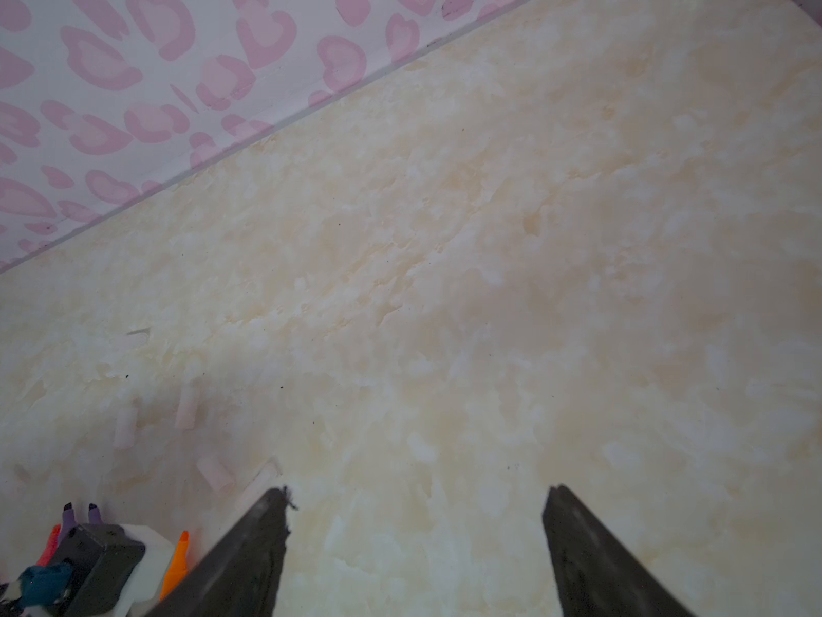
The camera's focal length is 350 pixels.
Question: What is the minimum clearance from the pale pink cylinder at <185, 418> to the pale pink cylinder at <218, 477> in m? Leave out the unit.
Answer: 0.036

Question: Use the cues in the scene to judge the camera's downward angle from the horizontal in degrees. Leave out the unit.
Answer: 62

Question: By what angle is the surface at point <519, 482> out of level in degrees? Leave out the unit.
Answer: 0

